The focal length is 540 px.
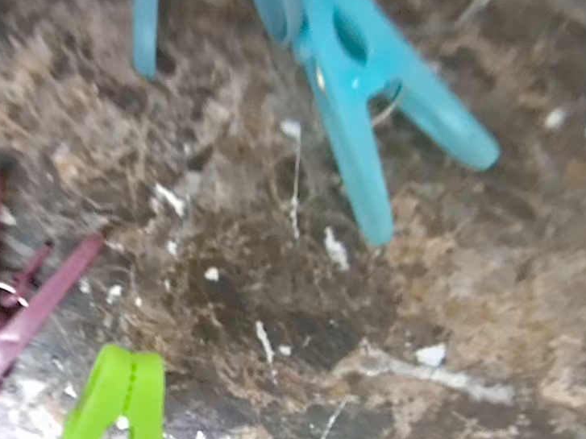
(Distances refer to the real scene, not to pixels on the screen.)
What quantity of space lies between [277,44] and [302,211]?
0.036 metres

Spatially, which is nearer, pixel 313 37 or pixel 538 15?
pixel 313 37

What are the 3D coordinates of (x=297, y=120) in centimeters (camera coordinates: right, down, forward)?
(-0.1, -2.1, 13.3)

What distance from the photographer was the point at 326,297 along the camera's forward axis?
0.139m

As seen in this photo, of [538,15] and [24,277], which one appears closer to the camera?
[24,277]

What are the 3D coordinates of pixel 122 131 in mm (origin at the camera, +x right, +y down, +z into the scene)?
(-39, -19, 122)

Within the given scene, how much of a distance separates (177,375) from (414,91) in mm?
79

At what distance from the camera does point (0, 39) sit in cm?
11.3

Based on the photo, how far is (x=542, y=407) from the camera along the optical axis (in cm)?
15.7

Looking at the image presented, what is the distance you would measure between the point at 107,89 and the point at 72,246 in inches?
1.37

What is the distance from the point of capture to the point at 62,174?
119mm

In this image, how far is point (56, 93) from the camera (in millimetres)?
117

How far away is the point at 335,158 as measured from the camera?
136mm

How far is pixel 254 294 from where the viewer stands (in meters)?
0.134

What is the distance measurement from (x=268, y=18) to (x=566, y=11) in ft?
0.224

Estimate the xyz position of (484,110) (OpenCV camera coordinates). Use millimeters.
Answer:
(41, -22, 145)

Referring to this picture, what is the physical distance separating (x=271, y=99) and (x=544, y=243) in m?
0.074

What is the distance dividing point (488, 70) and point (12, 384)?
0.132 metres

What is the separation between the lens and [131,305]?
12.6 cm

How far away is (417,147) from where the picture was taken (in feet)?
0.464
